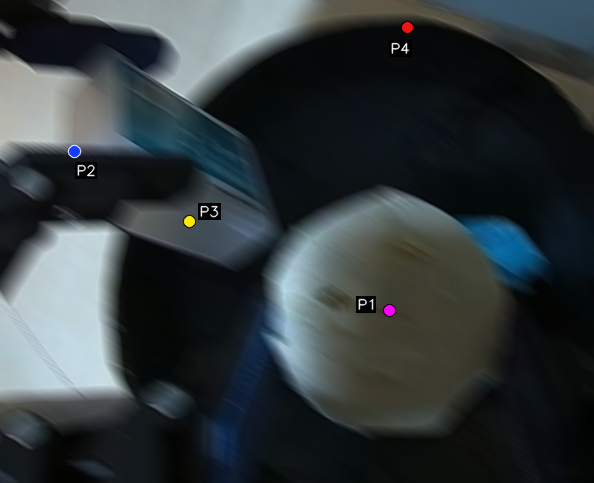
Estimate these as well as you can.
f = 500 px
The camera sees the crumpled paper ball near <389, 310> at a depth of 9.9cm.
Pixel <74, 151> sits 11.6cm from the camera.
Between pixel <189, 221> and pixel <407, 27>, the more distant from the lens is pixel <407, 27>.
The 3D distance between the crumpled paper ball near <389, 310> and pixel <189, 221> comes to 8.6cm.
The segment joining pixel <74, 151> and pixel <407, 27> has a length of 16.2cm.
